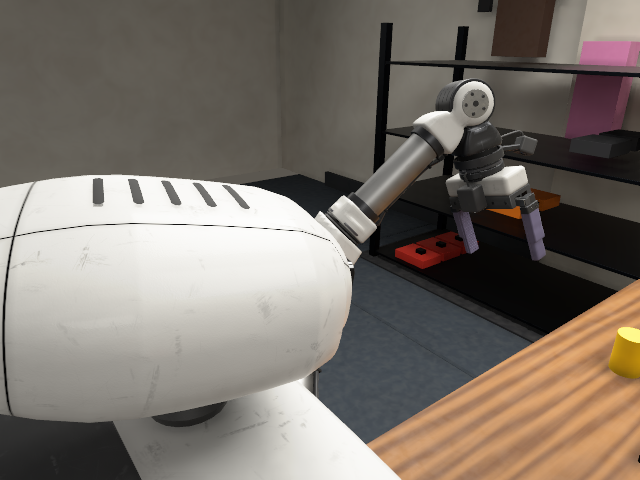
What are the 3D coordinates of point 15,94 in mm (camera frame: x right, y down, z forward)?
(-2766, -1322, 4429)

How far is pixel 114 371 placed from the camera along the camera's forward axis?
6.87 inches

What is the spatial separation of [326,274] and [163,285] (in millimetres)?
74

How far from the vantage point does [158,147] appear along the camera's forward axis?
5.360 meters

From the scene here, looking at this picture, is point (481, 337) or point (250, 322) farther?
point (481, 337)

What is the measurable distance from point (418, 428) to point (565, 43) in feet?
10.531

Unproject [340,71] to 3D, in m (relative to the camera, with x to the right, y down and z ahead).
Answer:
(0.214, -1.761, 5.095)

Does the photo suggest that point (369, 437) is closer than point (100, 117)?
Yes

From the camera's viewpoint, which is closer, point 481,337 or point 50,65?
point 481,337

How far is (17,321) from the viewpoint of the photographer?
166mm

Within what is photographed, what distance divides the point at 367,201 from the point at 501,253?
3272 millimetres

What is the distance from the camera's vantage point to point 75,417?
18.2cm

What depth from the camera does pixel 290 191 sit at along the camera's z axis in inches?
212.55

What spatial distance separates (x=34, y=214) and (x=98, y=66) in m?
5.275

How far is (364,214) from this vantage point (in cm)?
67.2

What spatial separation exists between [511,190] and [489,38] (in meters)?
3.494

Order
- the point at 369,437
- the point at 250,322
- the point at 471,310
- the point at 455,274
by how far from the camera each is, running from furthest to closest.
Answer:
1. the point at 455,274
2. the point at 471,310
3. the point at 369,437
4. the point at 250,322

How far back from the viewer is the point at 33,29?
436.2 centimetres

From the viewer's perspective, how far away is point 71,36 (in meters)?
4.553

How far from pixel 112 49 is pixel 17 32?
80.0 cm

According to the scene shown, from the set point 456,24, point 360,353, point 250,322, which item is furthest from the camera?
point 456,24

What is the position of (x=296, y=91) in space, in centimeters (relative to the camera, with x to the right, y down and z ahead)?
(-27.9, -176.6, 579.6)

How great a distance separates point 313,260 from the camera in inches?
8.79
